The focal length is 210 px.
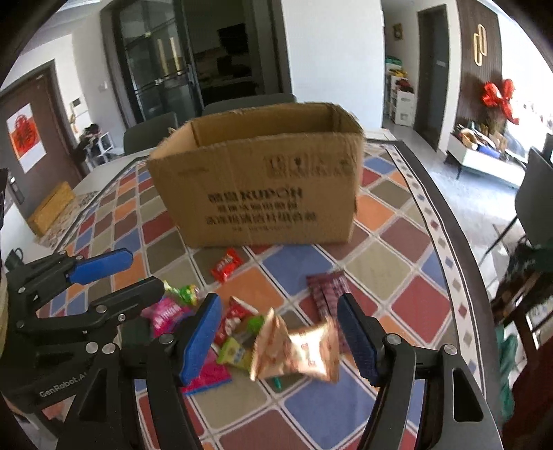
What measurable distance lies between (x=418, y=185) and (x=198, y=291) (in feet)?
1.409

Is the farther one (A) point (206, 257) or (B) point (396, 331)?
(A) point (206, 257)

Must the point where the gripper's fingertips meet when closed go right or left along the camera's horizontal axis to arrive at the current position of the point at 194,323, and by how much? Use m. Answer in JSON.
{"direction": "left", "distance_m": 0.040}

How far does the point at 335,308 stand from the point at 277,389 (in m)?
0.102

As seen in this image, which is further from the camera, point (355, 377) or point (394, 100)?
point (394, 100)

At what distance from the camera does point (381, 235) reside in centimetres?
27.8

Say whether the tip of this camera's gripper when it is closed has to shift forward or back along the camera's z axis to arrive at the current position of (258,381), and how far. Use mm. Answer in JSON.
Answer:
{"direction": "forward", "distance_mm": 42}

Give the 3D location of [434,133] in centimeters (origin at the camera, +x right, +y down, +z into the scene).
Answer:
(210.8, -141.8, 205.9)

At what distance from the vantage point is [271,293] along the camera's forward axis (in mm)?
238

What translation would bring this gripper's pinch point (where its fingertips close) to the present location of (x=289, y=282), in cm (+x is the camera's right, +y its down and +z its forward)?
(1.1, 1.5, 11.7)

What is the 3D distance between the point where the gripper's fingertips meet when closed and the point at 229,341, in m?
0.100

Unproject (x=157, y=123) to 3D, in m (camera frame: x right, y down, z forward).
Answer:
(-0.576, -0.543, 0.777)

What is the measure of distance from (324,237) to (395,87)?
3.746m

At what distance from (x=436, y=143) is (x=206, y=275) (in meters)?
3.046

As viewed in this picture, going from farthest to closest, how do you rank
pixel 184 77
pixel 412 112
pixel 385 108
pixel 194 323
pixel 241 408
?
1. pixel 385 108
2. pixel 412 112
3. pixel 184 77
4. pixel 241 408
5. pixel 194 323

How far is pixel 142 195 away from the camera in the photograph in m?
0.449

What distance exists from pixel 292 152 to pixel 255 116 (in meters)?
0.152

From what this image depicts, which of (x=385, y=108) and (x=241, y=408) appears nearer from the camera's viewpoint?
(x=241, y=408)

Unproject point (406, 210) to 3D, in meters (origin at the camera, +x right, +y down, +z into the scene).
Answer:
(0.211, -0.045, 0.306)

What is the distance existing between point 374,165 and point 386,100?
3.542 meters

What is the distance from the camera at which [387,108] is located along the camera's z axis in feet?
9.207

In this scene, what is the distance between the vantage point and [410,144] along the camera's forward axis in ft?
7.139

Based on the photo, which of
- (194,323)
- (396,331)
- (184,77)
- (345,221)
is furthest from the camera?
(184,77)

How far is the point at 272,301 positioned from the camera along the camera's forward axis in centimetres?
23.1

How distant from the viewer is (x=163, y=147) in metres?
0.219

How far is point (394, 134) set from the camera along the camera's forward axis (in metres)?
2.394

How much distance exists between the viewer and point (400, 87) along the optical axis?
230.9 centimetres
